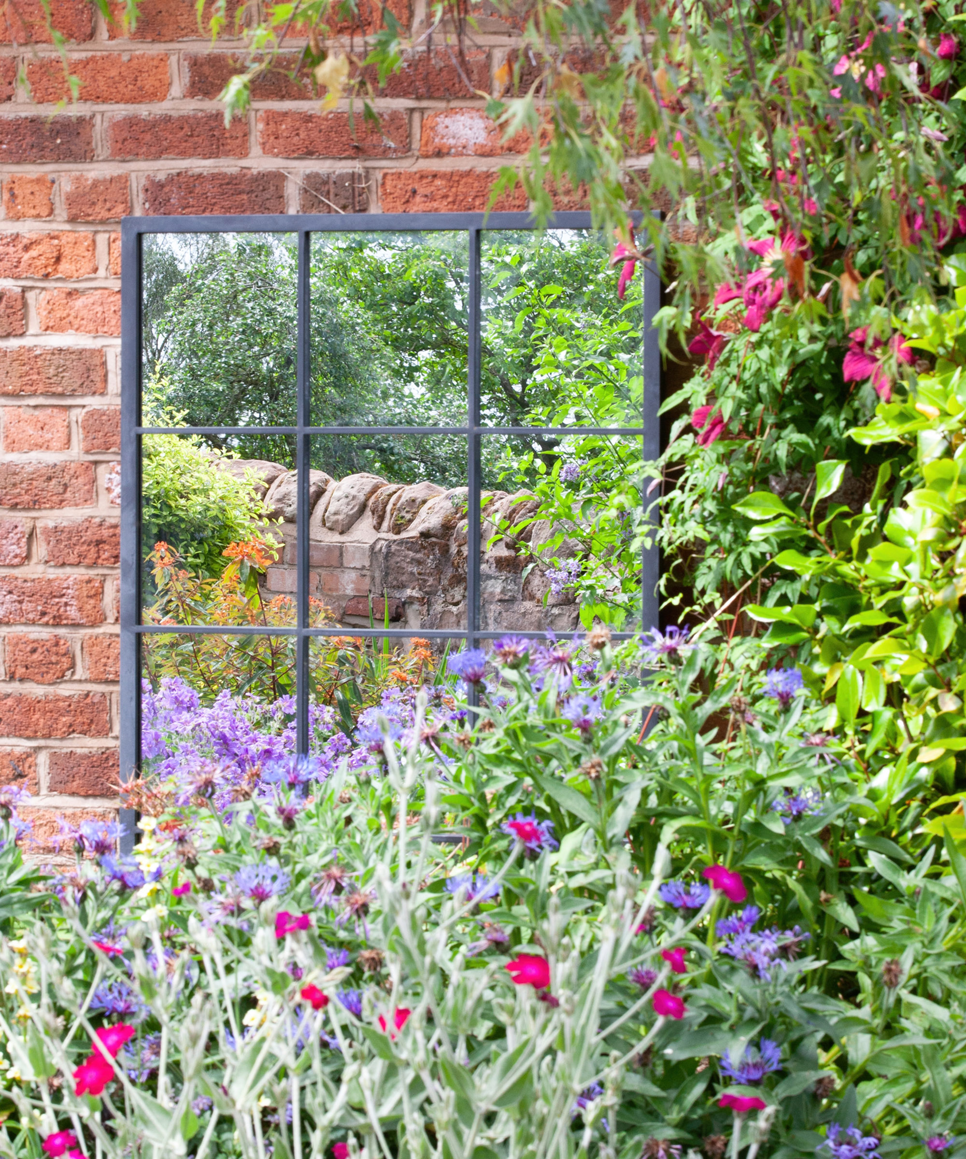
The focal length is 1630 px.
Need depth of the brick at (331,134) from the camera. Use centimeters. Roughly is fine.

Approximately 234 cm.

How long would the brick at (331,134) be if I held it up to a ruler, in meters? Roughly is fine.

Approximately 0.22 m.

